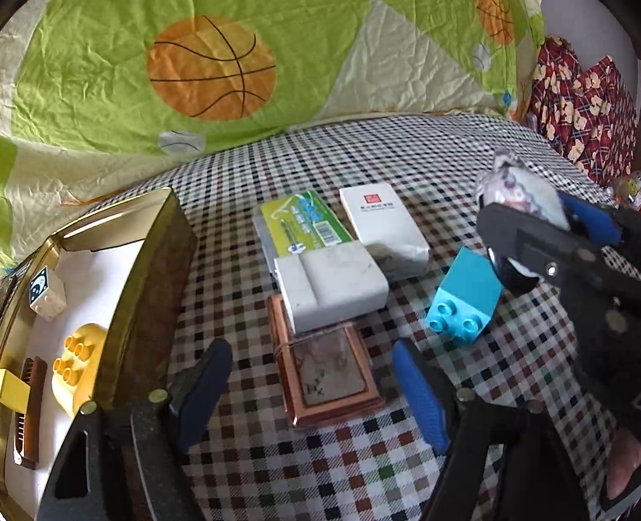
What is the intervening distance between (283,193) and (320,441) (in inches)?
8.26

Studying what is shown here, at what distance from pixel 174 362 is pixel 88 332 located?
58mm

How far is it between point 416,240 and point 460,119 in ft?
1.298

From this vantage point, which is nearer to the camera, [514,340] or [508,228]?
[508,228]

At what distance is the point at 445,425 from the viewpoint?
59 millimetres

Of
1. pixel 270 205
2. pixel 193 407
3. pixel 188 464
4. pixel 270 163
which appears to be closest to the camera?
pixel 193 407

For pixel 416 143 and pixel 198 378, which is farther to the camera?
pixel 416 143

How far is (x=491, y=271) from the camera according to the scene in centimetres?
12.2

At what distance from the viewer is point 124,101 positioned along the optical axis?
211 mm

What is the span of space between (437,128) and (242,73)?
29.6cm

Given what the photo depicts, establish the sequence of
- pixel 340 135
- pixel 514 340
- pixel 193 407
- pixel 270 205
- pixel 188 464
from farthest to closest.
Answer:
pixel 340 135, pixel 270 205, pixel 514 340, pixel 188 464, pixel 193 407

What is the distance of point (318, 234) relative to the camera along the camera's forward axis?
159 millimetres

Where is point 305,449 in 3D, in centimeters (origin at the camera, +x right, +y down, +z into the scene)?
(-0.6, 8.6, 9.8)

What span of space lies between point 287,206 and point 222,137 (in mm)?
221

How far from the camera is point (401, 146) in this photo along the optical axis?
0.305 m

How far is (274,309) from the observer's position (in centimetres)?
13.5

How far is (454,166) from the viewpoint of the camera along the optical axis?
26.7cm

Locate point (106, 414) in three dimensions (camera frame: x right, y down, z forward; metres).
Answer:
(-0.072, 0.051, 0.055)

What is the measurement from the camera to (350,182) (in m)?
0.249

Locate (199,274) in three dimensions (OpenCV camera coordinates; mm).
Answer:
(-90, 10, 181)

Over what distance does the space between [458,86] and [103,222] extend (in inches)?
22.68

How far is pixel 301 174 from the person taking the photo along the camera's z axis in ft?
0.883

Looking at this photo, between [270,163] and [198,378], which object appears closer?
[198,378]
